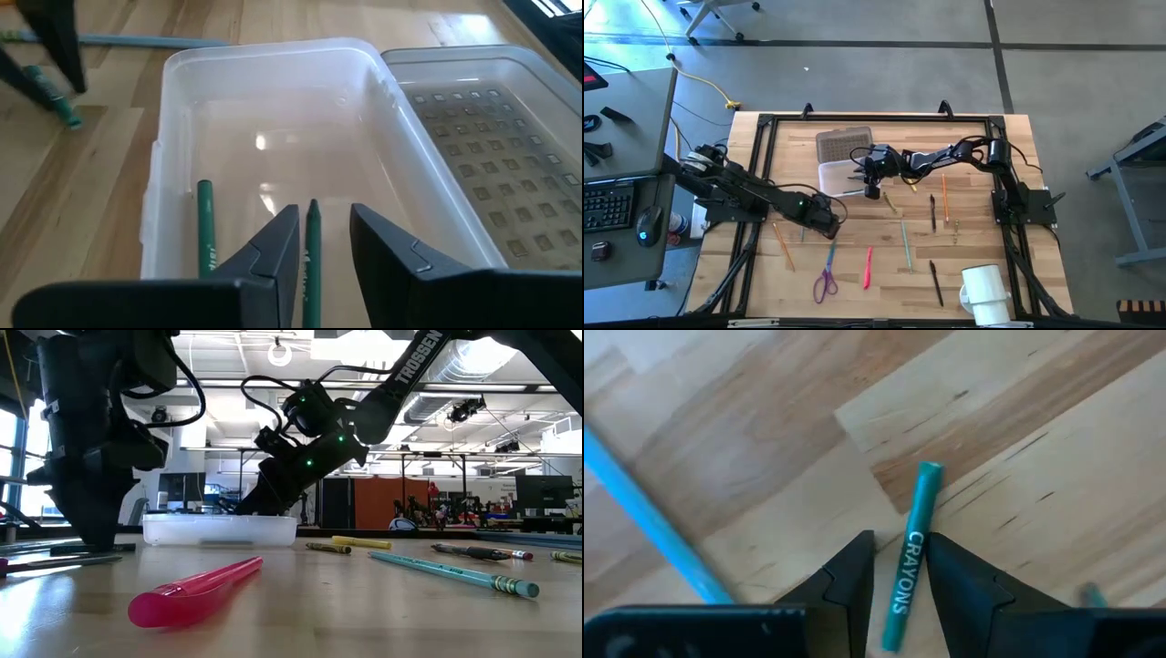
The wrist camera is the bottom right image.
The gap from the gripper tips to the green crayon near x=916, y=512 is around 16 mm.
